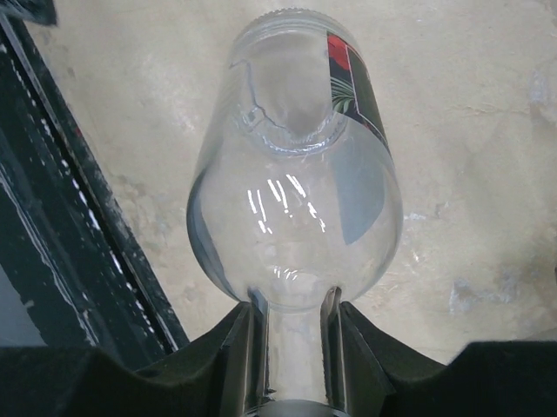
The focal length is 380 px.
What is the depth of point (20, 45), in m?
0.327
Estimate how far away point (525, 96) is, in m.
0.285
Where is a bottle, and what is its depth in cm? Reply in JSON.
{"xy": [295, 204], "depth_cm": 12.8}
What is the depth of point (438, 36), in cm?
28.5
